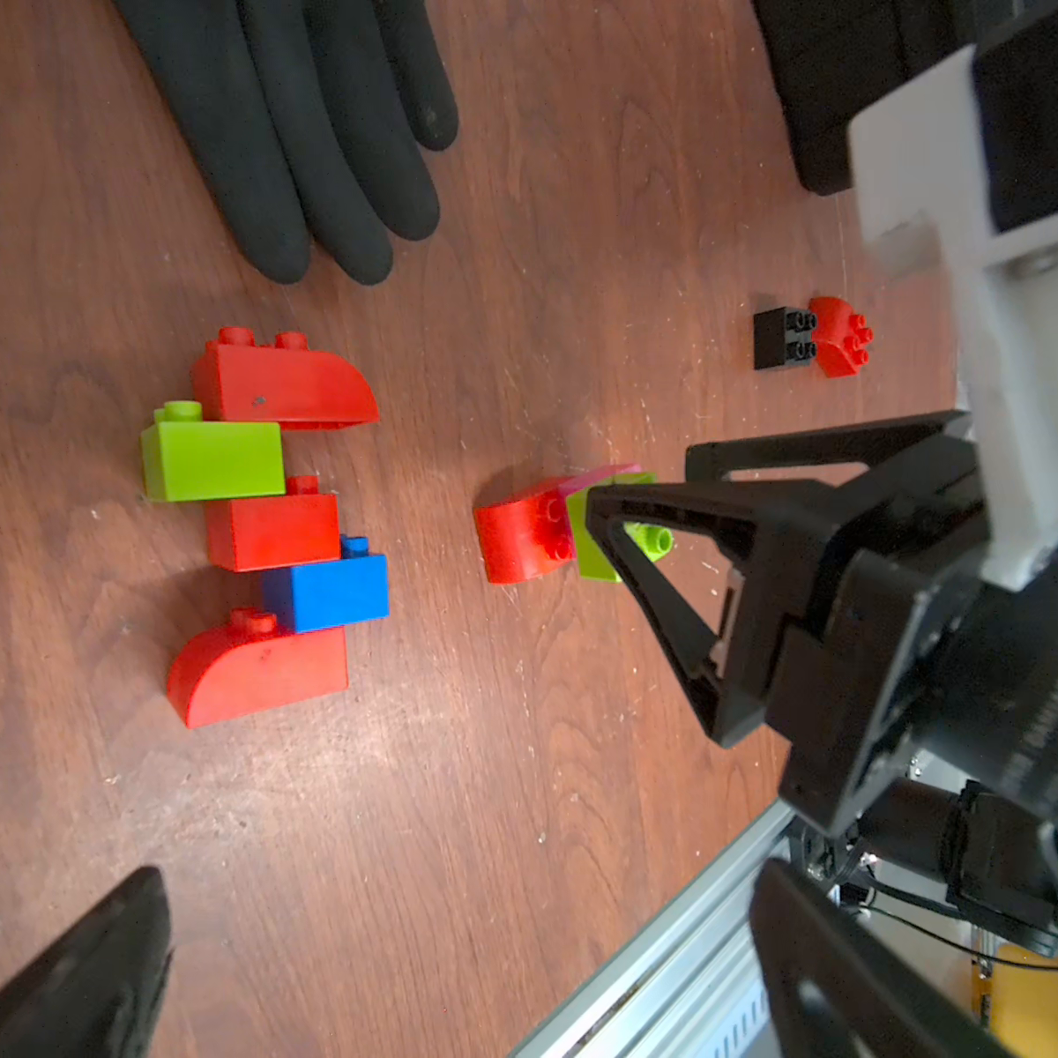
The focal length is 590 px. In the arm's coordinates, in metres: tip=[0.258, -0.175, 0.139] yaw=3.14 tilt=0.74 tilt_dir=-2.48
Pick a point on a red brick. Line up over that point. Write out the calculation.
Red brick: pixel (842, 334)
Where the gripper would land: (274, 716)
Gap right in the picture ≈ 0.393 m
Gap up in the picture ≈ 0.169 m
Picture right, in the arm's axes = (cos(yaw), sin(yaw)) = (cos(3.14), sin(3.14)) = (-1.000, 0.002)
Picture up, in the arm's axes = (-sin(yaw), cos(yaw)) = (-0.002, -1.000)
Move = gap right × picture right + gap up × picture up = 0.393 × (-1.000, 0.002) + 0.169 × (-0.002, -1.000) = (-0.393, -0.168) m
Target = tip + move = (0.258, -0.175) + (-0.393, -0.168) = (-0.135, -0.343) m
Length of the move = √((-0.393)² + (-0.168)²) = 0.427 m
Lined up to begin with (within 0.02 m)? 0.427 ≥ 0.02, so no
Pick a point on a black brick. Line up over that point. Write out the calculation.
Black brick: pixel (780, 338)
Where the gripper would land: (274, 716)
Gap right in the picture ≈ 0.314 m
Gap up in the picture ≈ 0.154 m
Picture right, in the arm's axes = (cos(yaw), sin(yaw)) = (cos(3.14), sin(3.14)) = (-1.000, 0.002)
Picture up, in the arm's axes = (-sin(yaw), cos(yaw)) = (-0.002, -1.000)
Move = gap right × picture right + gap up × picture up = 0.314 × (-1.000, 0.002) + 0.154 × (-0.002, -1.000) = (-0.314, -0.153) m
Target = tip + move = (0.258, -0.175) + (-0.314, -0.153) = (-0.056, -0.328) m
Length of the move = √((-0.314)² + (-0.153)²) = 0.349 m
Lined up to begin with (within 0.02 m)? 0.349 ≥ 0.02, so no
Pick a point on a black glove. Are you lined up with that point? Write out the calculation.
Black glove: pixel (310, 138)
Where the gripper would land: (274, 716)
Gap right in the picture ≈ 0.015 m
Gap up in the picture ≈ 0.160 m
Picture right, in the arm's axes = (cos(yaw), sin(yaw)) = (cos(3.14), sin(3.14)) = (-1.000, 0.002)
Picture up, in the arm's axes = (-sin(yaw), cos(yaw)) = (-0.002, -1.000)
Move = gap right × picture right + gap up × picture up = 0.015 × (-1.000, 0.002) + 0.160 × (-0.002, -1.000) = (-0.015, -0.160) m
Target = tip + move = (0.258, -0.175) + (-0.015, -0.160) = (0.243, -0.335) m
Length of the move = √((-0.015)² + (-0.160)²) = 0.161 m
Lined up (within 0.02 m)? 0.161 ≥ 0.02, so no
